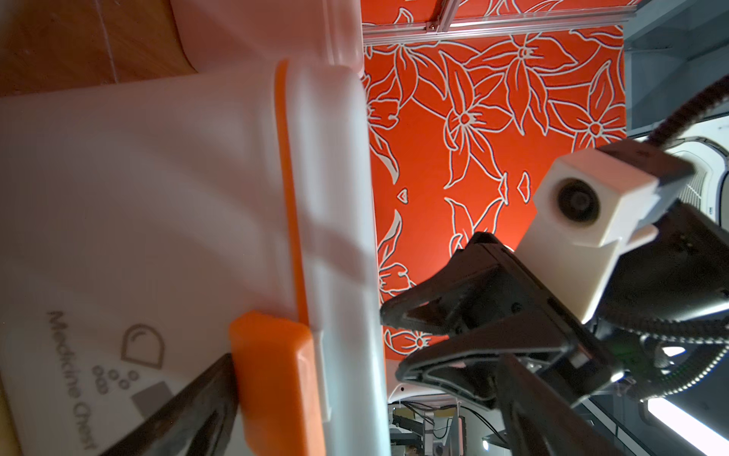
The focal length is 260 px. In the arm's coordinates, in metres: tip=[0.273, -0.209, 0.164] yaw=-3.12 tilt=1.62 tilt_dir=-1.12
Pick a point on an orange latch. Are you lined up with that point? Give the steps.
Orange latch: at (275, 387)
Where the gripper would land, going straight down: (153, 390)
Offset right in the image ≈ -0.007 m, ignoring height (the point only appears right of the landing spot because of the viewpoint)
Offset up in the image ≈ -0.018 m
Image right, in the arm's axes = (cos(yaw), sin(yaw)) = (cos(-3.12), sin(-3.12)) = (-1.000, -0.022)
Image up, in the arm's axes = (-sin(yaw), cos(yaw)) = (0.022, -1.000)
Move = offset right * image right + offset up * image up = -0.007 * (-1.000, -0.022) + (-0.018) * (0.022, -1.000) = (0.007, 0.018) m
Goal = tip + move = (0.273, -0.209) + (0.007, 0.018) = (0.280, -0.191) m
Distance to move = sqrt(0.007^2 + 0.018^2) = 0.019 m
Lined up (within 0.02 m)? 0.019 < 0.02, so yes
